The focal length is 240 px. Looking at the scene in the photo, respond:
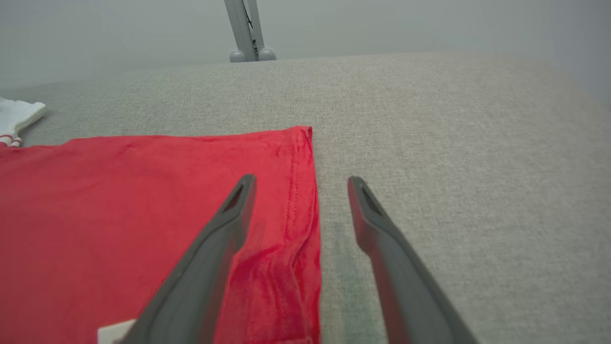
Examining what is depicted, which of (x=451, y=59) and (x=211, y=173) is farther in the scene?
(x=451, y=59)

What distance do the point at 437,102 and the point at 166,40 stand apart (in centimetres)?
58.8

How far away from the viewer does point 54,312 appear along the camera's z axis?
114 mm

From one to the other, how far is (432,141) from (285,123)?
117mm

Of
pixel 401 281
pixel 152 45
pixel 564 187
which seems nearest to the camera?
pixel 401 281

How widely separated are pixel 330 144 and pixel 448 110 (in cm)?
11.1

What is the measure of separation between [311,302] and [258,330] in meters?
0.028

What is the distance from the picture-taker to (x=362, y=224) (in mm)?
85

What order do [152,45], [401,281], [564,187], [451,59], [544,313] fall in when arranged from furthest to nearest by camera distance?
[152,45] > [451,59] > [564,187] > [544,313] > [401,281]

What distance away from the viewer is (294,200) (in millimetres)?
147

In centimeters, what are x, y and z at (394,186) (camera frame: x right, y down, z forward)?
(6.0, 1.2, 15.4)

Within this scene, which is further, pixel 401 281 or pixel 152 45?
pixel 152 45

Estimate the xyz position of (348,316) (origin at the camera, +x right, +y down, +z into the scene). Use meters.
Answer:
(0.021, 0.072, 0.112)

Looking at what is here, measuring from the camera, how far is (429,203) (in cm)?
14.6

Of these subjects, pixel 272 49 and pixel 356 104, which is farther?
pixel 272 49

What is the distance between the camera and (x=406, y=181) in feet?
0.513

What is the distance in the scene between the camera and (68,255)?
13.2 centimetres

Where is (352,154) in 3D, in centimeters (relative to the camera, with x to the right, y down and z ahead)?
(3.6, -1.1, 17.3)

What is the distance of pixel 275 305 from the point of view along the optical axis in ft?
0.371

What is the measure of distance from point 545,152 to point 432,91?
10.0cm

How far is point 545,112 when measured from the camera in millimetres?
196

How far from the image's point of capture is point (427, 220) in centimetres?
13.9

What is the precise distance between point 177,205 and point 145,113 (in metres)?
0.128
